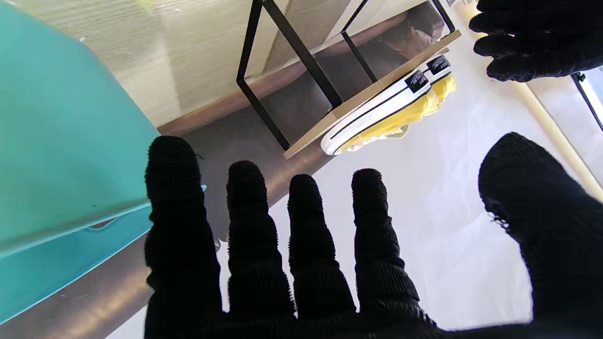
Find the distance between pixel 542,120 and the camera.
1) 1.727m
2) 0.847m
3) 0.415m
2
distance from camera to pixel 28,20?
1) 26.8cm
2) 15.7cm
2
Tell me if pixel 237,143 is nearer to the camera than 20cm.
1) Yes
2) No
2
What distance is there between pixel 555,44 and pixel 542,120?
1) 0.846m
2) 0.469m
1
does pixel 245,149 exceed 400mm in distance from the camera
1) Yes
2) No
1
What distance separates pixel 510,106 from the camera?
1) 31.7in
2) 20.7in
1
